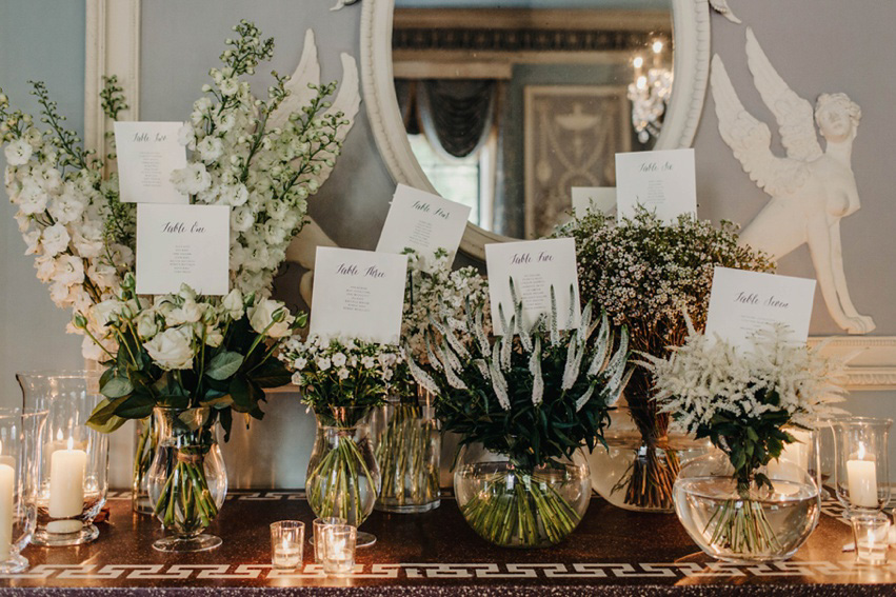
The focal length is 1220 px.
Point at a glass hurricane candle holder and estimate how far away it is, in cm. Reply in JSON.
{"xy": [66, 457], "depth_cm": 182.3}
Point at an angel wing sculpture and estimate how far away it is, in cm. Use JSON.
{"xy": [797, 174], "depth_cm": 222.6}
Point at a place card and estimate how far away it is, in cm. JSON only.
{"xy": [758, 304], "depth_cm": 186.8}
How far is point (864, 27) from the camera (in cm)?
225.2
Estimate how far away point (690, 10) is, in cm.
220.7
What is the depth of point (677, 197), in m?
2.092
